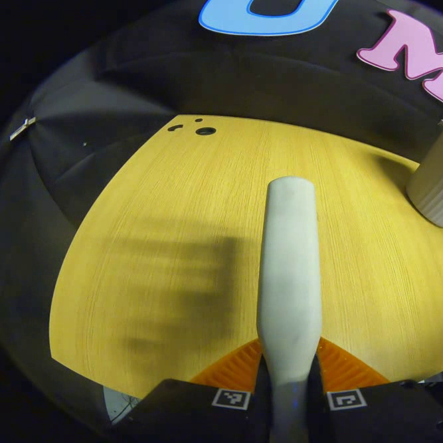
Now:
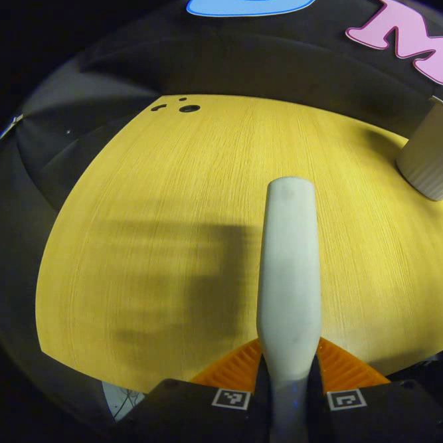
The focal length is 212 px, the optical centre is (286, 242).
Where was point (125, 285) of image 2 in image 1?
[138, 298]
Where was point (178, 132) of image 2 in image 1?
[195, 155]
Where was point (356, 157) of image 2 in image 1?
[366, 184]
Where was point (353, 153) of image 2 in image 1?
[364, 179]
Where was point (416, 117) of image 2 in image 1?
[426, 141]
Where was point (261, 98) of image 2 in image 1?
[276, 122]
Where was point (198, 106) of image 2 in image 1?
[214, 129]
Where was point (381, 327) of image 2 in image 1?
[384, 349]
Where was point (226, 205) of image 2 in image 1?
[240, 228]
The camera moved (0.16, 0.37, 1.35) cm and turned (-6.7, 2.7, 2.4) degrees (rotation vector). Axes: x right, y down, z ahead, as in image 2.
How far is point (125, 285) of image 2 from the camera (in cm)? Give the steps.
Match in image 1: (138, 298)
Lens distortion: too large to triangulate
Depth ≈ 19.8 cm
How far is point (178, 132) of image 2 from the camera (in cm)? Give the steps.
Match in image 1: (195, 155)
Lens distortion: too large to triangulate
Depth ≈ 34.6 cm
